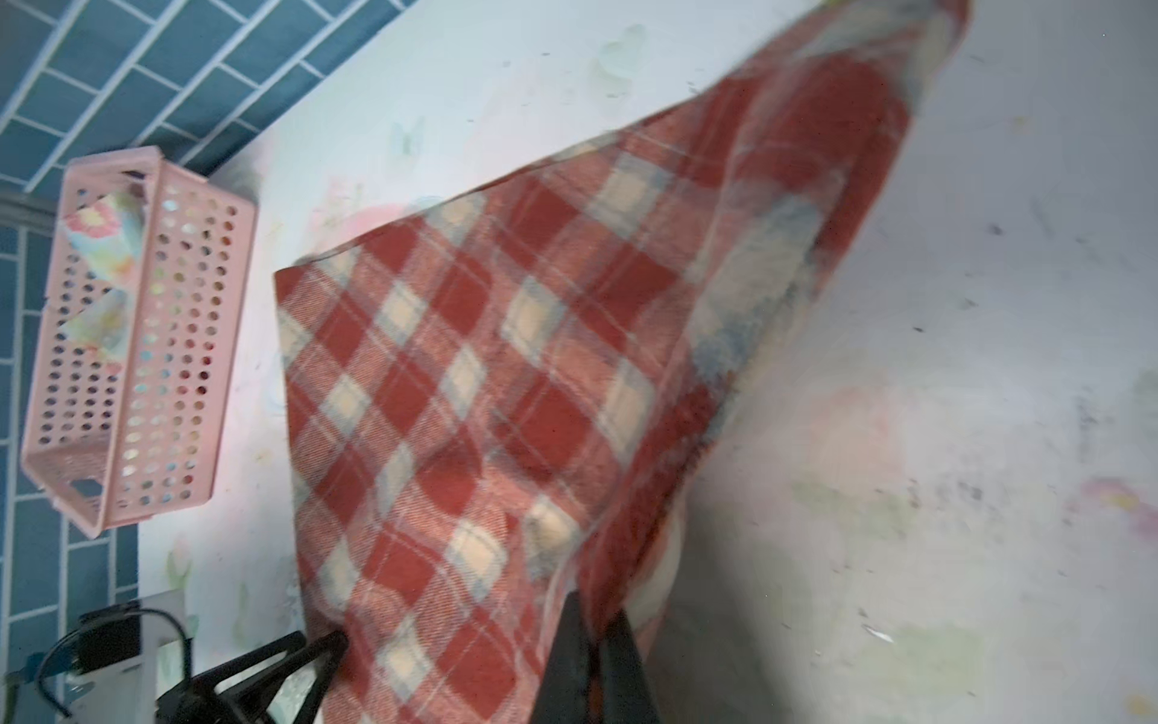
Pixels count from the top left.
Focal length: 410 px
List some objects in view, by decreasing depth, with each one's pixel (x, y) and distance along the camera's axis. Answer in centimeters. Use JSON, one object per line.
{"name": "pink plastic basket", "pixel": [109, 446], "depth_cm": 51.3}
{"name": "floral cloth", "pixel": [107, 233], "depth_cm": 46.6}

